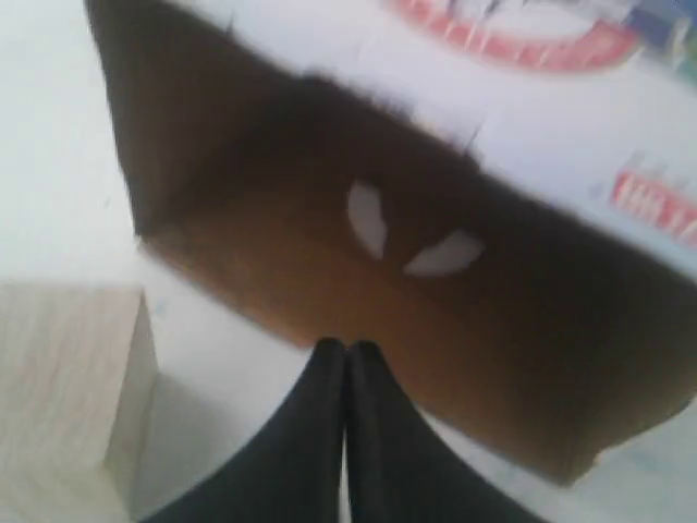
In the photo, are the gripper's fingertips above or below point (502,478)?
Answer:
The gripper's fingertips appear above point (502,478) in the photo.
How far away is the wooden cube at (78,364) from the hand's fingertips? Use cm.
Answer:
10.1 cm away.
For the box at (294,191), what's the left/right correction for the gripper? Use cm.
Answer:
2.8 cm left, approximately.
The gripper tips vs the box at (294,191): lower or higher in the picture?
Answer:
In the picture, the gripper tips appear lower than the box at (294,191).
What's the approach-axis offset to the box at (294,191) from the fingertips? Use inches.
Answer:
Approximately 8.1 in.
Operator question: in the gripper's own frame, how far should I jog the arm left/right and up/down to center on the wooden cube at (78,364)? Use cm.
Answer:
It's 8.5 cm left and 2.6 cm down.
